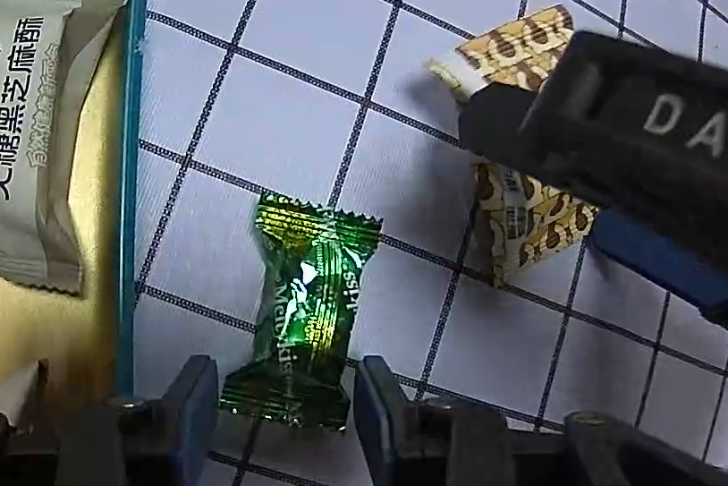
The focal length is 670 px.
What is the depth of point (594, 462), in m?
0.080
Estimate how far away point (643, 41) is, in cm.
21.6
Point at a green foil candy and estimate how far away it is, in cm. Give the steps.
Pixel: (307, 319)
Endpoints: (279, 424), (320, 206)
Size in pixels = sqrt((320 - 279)**2 + (424 - 206)**2) = 222 px
Physical size ~ 5.6 cm
Depth = focal length * physical size / size in pixels = 670 * 5.6 / 222 = 16.9 cm
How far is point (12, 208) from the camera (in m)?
0.143
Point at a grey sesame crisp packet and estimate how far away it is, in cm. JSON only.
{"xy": [29, 135], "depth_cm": 14.5}
